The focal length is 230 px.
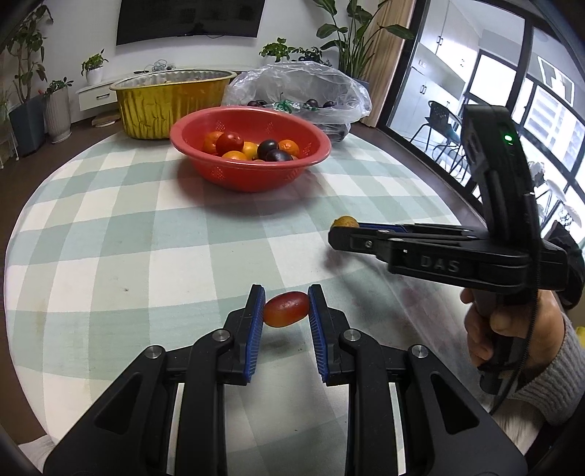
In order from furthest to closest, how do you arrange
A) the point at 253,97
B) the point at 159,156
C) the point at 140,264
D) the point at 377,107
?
the point at 377,107 > the point at 253,97 > the point at 159,156 > the point at 140,264

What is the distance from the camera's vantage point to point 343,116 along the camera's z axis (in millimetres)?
329

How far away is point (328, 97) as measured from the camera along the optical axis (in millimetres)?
431

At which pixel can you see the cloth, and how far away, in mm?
(146, 238), 179 mm

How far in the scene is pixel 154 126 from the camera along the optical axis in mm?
290

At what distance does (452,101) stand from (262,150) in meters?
3.798

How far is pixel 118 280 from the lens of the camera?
14.4 cm

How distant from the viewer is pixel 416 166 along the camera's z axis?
1.957 m

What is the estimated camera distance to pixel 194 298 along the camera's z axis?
15.3cm

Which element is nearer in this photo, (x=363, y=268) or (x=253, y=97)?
(x=363, y=268)

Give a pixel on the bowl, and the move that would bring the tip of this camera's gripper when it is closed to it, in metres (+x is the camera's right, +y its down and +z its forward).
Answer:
(205,172), offset (-0.086, -0.102, 0.095)

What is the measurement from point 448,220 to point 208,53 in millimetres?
2330

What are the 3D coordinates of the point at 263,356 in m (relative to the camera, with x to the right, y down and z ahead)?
(-0.015, 0.081, 0.135)

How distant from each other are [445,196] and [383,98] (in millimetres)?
1351

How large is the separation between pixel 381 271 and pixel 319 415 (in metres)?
0.147

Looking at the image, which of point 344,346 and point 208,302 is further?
point 208,302

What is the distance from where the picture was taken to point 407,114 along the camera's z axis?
7.772 feet

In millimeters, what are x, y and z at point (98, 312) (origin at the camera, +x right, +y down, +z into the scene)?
(-143, 59, 120)

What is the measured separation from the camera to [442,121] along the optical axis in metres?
1.932
